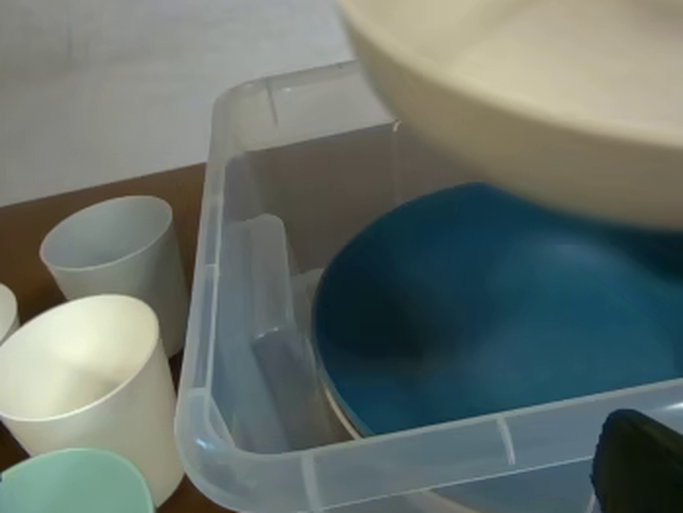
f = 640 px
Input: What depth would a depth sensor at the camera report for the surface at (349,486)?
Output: 157mm
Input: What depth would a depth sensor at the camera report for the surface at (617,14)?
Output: 255mm
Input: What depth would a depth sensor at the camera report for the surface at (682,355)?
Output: 294mm
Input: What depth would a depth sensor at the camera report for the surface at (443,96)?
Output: 160mm
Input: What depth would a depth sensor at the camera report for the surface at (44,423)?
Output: 239mm
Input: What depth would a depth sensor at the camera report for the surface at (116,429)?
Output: 253mm
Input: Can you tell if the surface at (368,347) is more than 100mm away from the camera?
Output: yes
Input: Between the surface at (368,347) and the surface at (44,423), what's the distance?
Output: 139mm
